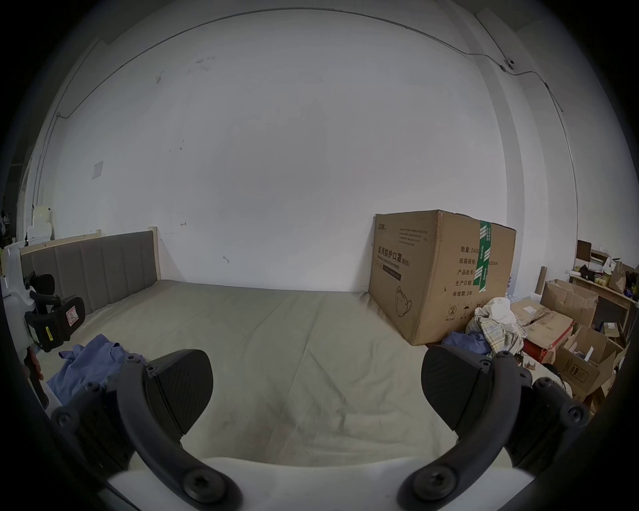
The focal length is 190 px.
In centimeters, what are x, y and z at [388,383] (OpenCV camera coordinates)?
(19.2, 35.4, 42.6)

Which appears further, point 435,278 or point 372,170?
point 372,170

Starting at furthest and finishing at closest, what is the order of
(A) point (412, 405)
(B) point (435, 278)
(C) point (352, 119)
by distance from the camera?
(C) point (352, 119) → (B) point (435, 278) → (A) point (412, 405)

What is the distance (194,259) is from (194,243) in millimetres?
111

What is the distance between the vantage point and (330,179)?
1072mm

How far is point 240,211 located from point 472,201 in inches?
67.35

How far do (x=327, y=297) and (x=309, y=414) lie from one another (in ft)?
2.434

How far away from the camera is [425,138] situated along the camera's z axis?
1.045 metres

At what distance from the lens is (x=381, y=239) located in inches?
40.36

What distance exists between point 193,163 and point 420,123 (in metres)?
1.600

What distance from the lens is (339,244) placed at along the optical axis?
3.761 ft

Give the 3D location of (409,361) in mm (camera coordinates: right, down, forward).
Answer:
(294, 346, 517)

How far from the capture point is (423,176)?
1.097 m

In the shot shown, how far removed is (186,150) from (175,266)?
0.826 metres

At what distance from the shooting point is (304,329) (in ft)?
2.329

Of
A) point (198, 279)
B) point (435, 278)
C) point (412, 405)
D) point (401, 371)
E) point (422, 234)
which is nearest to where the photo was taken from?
point (412, 405)

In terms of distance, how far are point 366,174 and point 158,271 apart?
1599 mm

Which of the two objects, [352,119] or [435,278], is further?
[352,119]

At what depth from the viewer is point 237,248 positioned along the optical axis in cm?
110.7

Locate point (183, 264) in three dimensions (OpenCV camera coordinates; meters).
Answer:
(-0.944, 0.062, 1.098)

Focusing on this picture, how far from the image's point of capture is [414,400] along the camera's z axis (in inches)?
13.96

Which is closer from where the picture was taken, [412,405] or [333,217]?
[412,405]

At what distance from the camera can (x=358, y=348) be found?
0.600 meters
